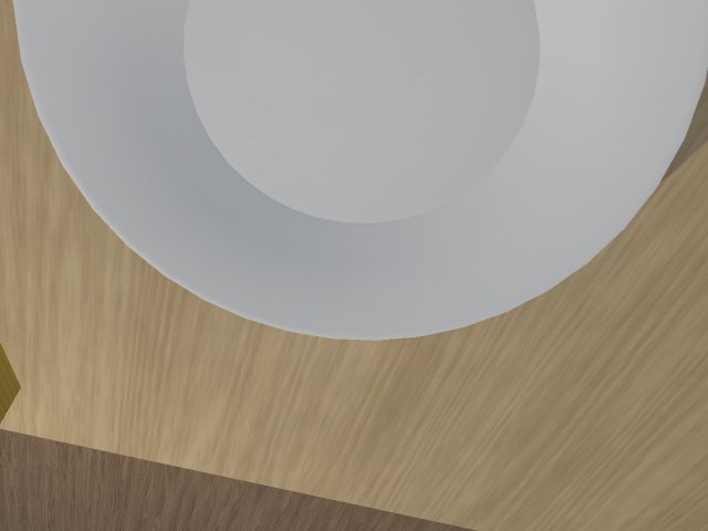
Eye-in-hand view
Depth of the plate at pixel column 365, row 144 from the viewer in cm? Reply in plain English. It's 21.2 cm away.
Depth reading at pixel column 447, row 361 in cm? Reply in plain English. Somewhere near 27.9 cm.
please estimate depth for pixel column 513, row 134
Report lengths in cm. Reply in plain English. Roughly 20.7 cm.
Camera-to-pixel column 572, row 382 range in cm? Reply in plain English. It's roughly 28.4 cm from the lens.
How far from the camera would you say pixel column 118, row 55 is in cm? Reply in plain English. Approximately 19.0 cm.
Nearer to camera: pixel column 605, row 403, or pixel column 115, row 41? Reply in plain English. Pixel column 115, row 41 is nearer.
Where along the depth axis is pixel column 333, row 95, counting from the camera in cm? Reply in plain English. About 20.2 cm.
